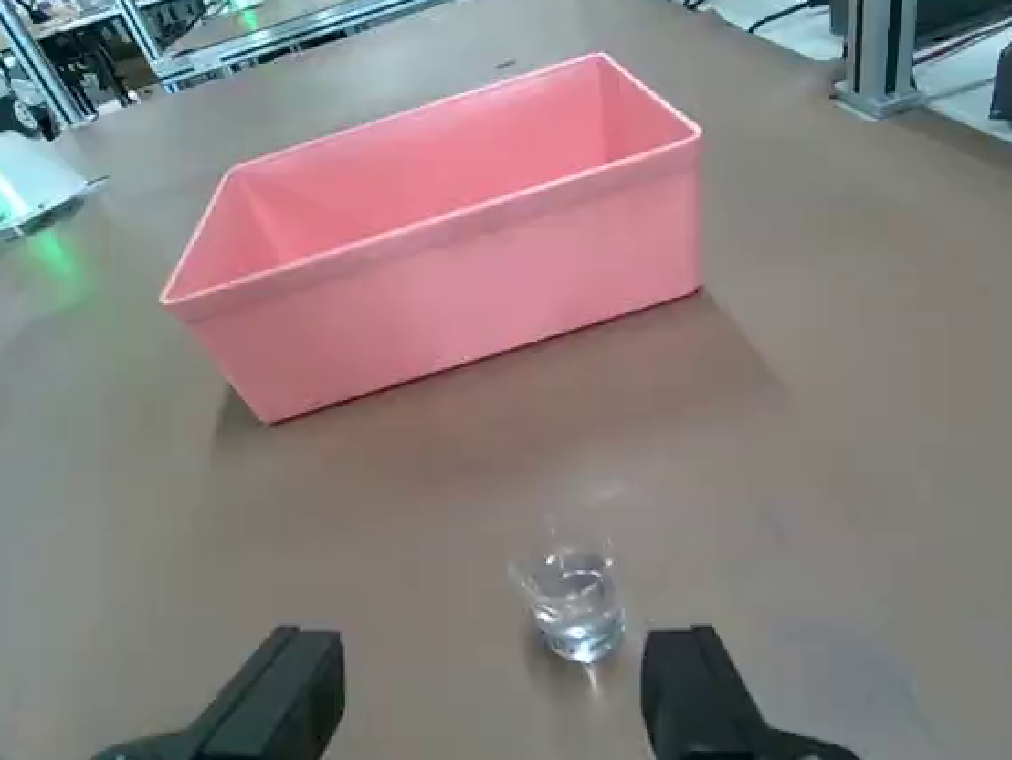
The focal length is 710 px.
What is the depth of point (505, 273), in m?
0.415
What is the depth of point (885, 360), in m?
0.370
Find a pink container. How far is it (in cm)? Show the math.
Position in the image: (506, 214)
Edges: (177, 317), (699, 156)
Apparent size = √((699 - 177)² + (317 - 156)²) = 546 px
Actual size ≈ 30.4 cm
Depth = focal length · actual size / apparent size = 710 · 30.4 / 546 = 39.5 cm
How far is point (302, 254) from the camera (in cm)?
62.0
